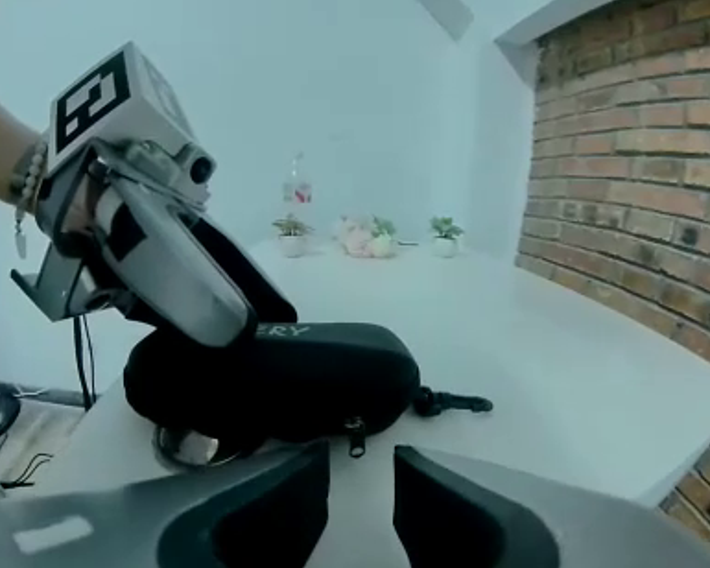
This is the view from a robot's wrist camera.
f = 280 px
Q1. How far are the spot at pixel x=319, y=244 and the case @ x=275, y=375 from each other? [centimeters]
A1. Approximately 61.9 cm.

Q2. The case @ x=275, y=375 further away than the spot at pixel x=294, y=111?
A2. no

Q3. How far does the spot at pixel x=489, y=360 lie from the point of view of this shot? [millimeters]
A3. About 217 mm from the camera.

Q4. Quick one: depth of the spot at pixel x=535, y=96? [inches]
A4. Roughly 27.4 in from the viewpoint.

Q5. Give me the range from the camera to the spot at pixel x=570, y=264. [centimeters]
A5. Roughly 61.7 cm from the viewpoint.

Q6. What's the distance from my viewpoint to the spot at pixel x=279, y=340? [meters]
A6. 0.121 m or so.

